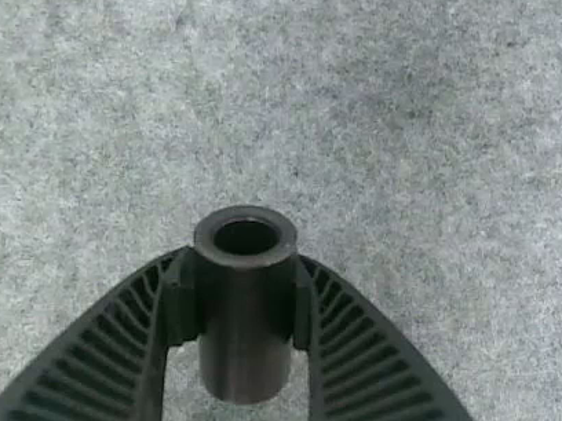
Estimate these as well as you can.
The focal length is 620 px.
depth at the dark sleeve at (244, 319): 12.2 centimeters
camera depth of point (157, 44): 26.3 centimeters
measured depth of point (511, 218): 27.5 centimeters
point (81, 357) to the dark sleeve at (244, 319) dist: 3.3 centimeters
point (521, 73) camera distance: 27.6 centimeters
